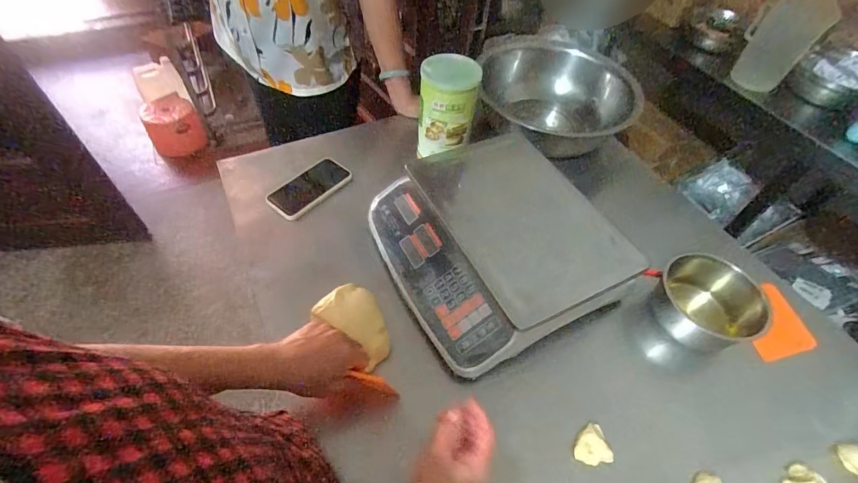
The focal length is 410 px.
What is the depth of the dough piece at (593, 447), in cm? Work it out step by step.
Endpoints: (593, 422), (593, 466)
True size ≈ 5.4 cm
Size in pixels = 466 - 422 = 44 px
Depth = focal length × true size / size in pixels = 410 × 5.4 / 44 = 50.3 cm
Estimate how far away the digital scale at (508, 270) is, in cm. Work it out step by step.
Endpoints: (401, 297), (586, 197)
True size ≈ 32.1 cm
Size in pixels = √((586 - 401)² + (297 - 197)²) = 210 px
Depth = focal length × true size / size in pixels = 410 × 32.1 / 210 = 62.7 cm
